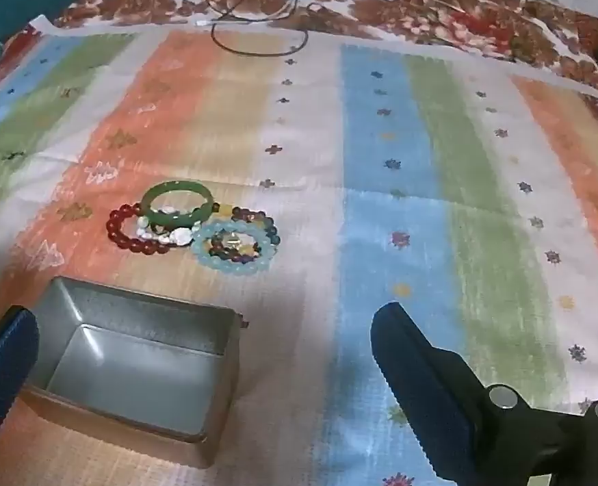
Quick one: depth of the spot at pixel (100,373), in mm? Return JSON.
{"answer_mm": 283}
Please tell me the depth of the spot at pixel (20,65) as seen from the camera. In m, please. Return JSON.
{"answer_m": 0.606}
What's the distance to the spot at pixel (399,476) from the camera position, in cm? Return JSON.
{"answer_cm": 25.9}
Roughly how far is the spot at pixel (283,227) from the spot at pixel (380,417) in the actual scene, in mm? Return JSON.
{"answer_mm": 200}
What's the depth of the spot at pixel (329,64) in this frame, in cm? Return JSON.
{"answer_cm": 64.1}
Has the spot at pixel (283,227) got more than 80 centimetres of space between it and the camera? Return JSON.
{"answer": false}
